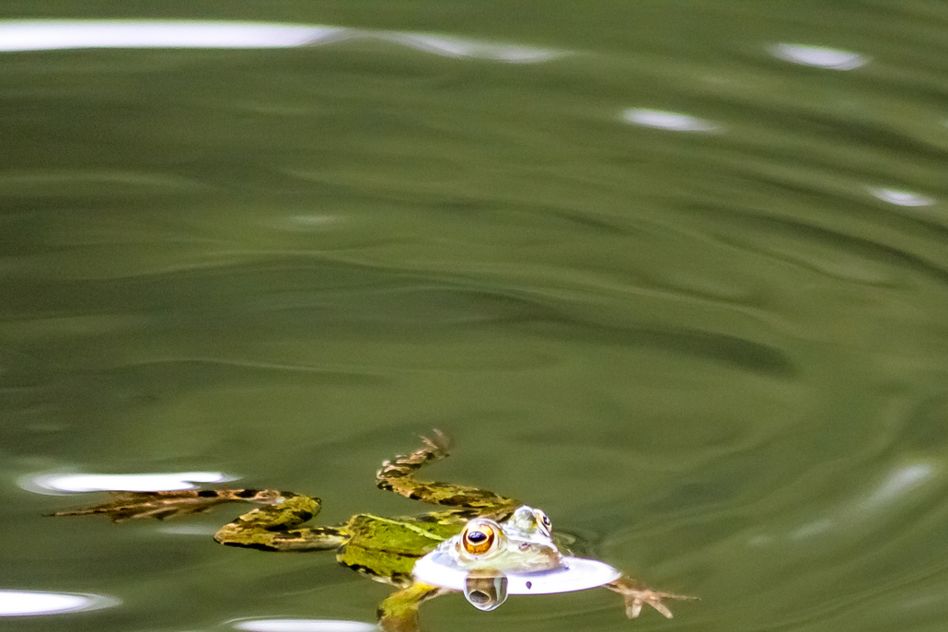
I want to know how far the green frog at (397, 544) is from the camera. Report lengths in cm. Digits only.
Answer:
32.8
